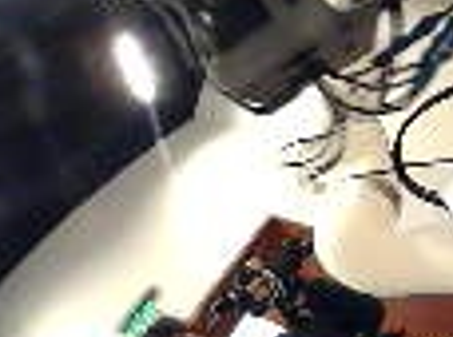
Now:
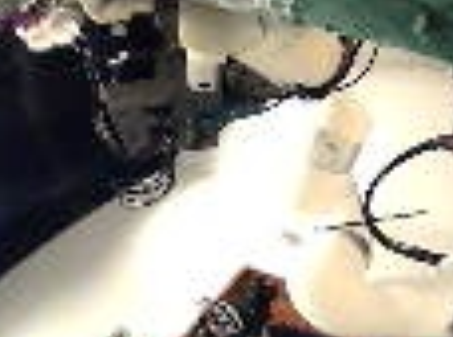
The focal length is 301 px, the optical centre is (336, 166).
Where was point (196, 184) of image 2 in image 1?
[220, 137]
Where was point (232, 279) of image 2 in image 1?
[258, 229]
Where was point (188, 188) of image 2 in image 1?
[212, 141]
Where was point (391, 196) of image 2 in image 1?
[421, 140]
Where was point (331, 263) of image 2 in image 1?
[359, 209]
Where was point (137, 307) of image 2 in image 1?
[168, 263]
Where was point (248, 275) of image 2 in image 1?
[274, 226]
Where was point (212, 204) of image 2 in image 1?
[237, 156]
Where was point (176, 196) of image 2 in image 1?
[201, 149]
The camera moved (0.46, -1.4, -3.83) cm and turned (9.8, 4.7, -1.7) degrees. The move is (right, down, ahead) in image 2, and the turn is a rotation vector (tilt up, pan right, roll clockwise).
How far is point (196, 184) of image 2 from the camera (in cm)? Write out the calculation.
Same point in image 1: (220, 137)
Lens distortion: too large to triangulate
Depth by eye ~ 246.5 cm
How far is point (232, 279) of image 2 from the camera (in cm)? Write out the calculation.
Same point in image 1: (258, 229)
Lens distortion: too large to triangulate
Depth by eye ~ 169.4 cm
